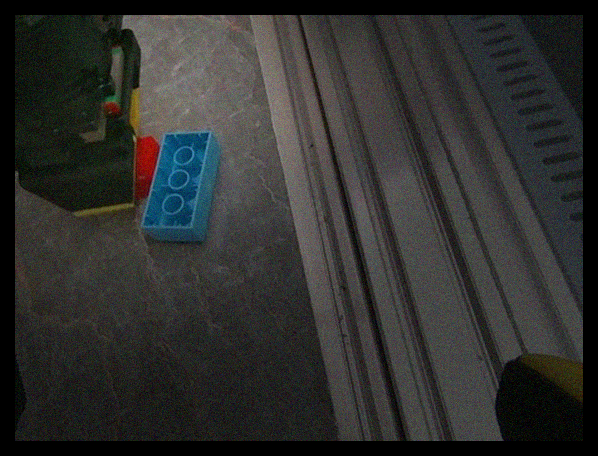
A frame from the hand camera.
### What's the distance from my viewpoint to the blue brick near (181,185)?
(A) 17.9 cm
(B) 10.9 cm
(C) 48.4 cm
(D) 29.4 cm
(D)

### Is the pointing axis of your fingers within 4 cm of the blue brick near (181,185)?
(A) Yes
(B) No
(B)

